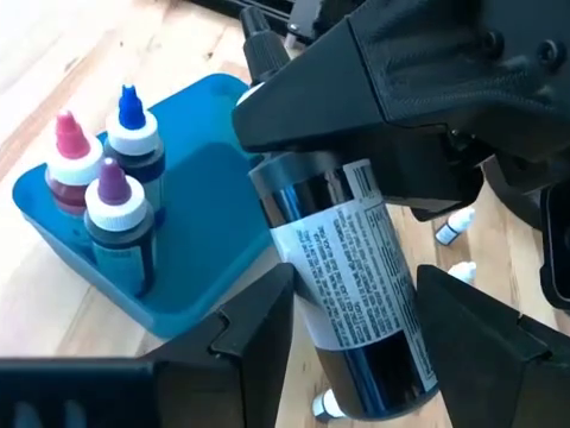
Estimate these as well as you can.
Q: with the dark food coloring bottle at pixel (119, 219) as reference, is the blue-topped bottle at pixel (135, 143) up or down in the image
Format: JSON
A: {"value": "up"}
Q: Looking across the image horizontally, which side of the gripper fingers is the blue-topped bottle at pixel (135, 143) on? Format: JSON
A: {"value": "left"}
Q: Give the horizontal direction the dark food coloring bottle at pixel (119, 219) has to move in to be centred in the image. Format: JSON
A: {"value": "right"}
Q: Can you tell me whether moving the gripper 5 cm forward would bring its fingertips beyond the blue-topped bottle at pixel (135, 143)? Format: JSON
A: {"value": false}
